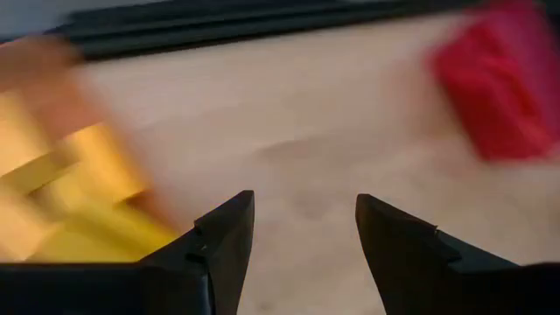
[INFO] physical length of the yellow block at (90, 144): 5.8 cm
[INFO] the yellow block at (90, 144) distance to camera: 20.0 cm
